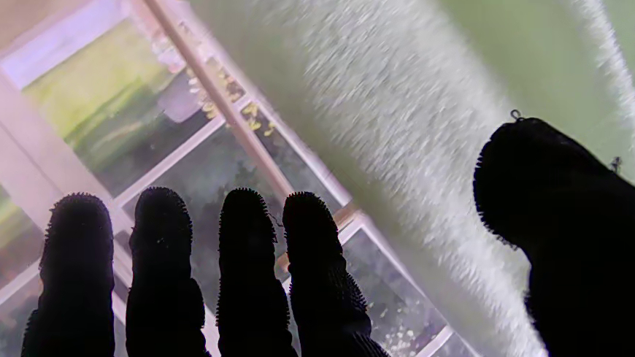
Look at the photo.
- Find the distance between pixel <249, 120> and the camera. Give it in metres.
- 0.506 m.
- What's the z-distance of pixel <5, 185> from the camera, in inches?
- 17.1 in.
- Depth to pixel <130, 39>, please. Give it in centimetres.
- 48.5 cm.
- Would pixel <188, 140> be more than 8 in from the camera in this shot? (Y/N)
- Y.
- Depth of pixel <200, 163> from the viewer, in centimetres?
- 48.9 cm.
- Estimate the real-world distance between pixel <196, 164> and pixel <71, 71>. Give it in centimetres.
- 19.1 cm.
